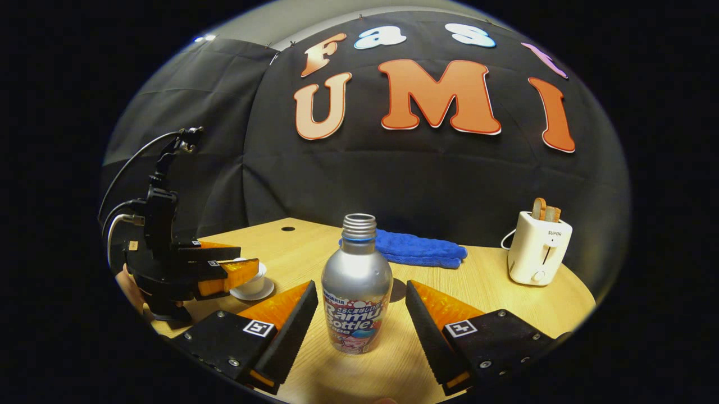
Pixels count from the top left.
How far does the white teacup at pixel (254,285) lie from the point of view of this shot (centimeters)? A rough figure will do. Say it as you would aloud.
twenty-three centimetres
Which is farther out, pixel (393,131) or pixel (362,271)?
pixel (393,131)
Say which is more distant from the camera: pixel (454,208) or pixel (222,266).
pixel (454,208)
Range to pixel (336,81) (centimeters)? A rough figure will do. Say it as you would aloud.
fifty-one centimetres
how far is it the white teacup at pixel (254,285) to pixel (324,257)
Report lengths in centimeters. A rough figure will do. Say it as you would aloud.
twenty centimetres
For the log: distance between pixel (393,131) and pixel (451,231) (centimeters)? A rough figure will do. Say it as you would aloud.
thirty-seven centimetres
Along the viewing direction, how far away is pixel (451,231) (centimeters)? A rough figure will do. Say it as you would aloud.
forty-eight centimetres
